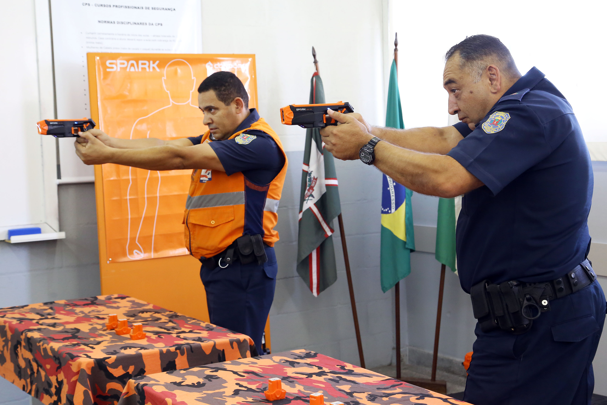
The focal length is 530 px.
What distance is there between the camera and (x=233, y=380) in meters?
1.07

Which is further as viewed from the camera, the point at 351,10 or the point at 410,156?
the point at 351,10

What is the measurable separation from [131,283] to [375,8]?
2276 millimetres

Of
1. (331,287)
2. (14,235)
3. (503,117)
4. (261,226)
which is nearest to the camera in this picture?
(503,117)

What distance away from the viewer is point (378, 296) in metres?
3.51

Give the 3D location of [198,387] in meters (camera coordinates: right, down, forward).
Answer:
(-0.20, 0.36, 1.02)

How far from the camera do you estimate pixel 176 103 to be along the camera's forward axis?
8.59ft

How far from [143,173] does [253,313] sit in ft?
3.18

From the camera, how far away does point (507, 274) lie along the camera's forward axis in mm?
1288

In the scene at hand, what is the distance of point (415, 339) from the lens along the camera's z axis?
11.4 ft

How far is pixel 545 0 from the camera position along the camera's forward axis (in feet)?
8.21

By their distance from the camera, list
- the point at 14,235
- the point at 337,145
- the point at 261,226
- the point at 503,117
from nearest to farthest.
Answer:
the point at 503,117 < the point at 337,145 < the point at 261,226 < the point at 14,235

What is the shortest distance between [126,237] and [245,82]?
40.0 inches

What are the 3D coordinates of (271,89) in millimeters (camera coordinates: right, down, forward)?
(-189, -660, 3072)

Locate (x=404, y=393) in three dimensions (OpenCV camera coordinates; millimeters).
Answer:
(195, 369, 1016)

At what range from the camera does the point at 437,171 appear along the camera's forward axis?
1.22 metres

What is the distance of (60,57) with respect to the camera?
2.50 meters

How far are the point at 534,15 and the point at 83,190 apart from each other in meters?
2.38

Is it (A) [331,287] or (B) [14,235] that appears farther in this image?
(A) [331,287]

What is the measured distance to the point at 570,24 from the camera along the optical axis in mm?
2400

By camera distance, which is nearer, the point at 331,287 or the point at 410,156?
the point at 410,156

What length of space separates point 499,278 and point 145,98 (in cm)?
190

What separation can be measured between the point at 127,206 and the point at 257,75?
3.56 feet
